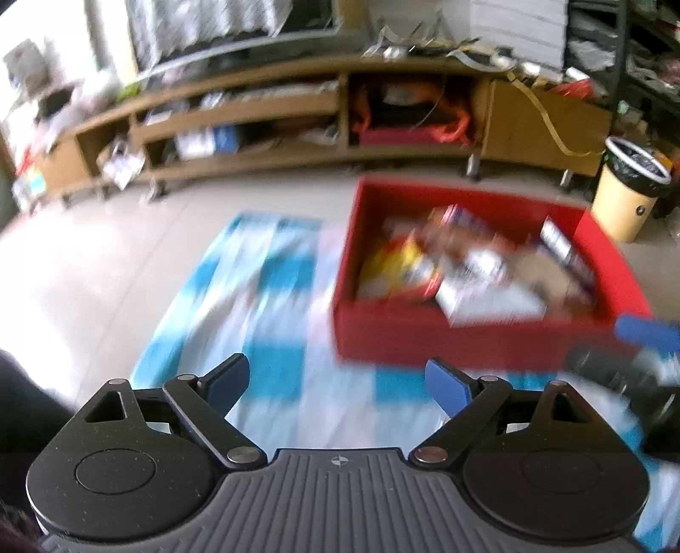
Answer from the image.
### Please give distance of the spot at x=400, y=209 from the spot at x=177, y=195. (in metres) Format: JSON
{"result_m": 0.983}

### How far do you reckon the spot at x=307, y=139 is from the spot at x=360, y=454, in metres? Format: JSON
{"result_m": 1.027}

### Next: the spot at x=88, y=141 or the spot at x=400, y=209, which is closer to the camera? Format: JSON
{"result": "spot at x=400, y=209"}

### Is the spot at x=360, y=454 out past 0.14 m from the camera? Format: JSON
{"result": false}

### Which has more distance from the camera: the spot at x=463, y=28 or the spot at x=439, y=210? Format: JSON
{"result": "spot at x=463, y=28"}

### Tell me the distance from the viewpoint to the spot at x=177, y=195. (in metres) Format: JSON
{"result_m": 1.022}

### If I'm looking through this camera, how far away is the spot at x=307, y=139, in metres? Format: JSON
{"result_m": 0.943}

